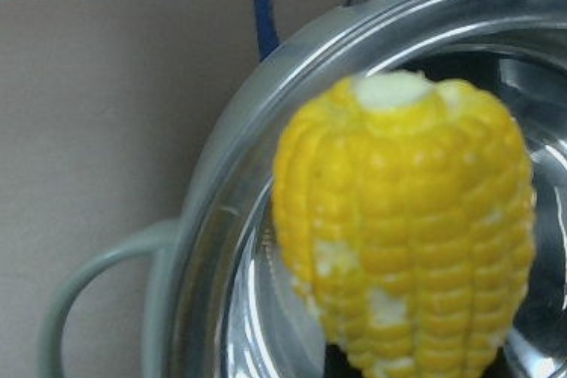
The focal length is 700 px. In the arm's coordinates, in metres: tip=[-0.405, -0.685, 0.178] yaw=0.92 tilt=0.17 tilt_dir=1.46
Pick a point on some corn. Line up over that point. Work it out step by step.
Corn: pixel (404, 192)
Going straight down, the gripper lands at: (407, 355)
Error right in the picture ≈ -0.008 m
Error up in the picture ≈ 0.043 m
Picture right, in the arm's axes = (cos(yaw), sin(yaw)) = (cos(0.92), sin(0.92)) = (0.606, 0.796)
Picture up, in the arm's axes = (-sin(yaw), cos(yaw)) = (-0.796, 0.606)
Move = error right * picture right + error up * picture up = -0.008 * (0.606, 0.796) + 0.043 * (-0.796, 0.606) = (-0.039, 0.020) m
Goal = tip + move = (-0.405, -0.685) + (-0.039, 0.020) = (-0.444, -0.665) m
Length of the move = sqrt((-0.039)^2 + 0.020^2) = 0.044 m
Already lined up (within 0.02 m)? 0.044 >= 0.02, so no
